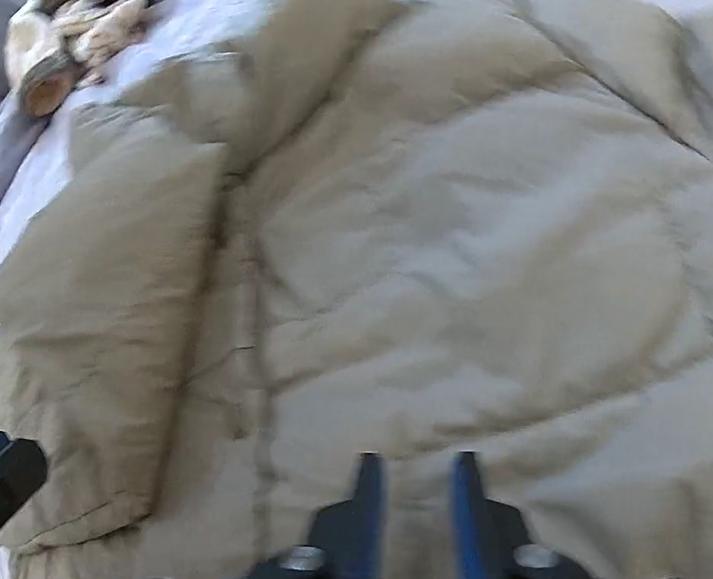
Which of the two, point (540, 173) or point (451, 552), is further from the camera? Answer in a sentence.
Answer: It's point (540, 173).
Q: distance between point (451, 552) and point (404, 288)? Tell me briefly.
Answer: Just about 9.1 cm.
Give the 3D distance separating point (654, 381) and point (540, 173). Tell me briefly.
Answer: roughly 8.2 cm
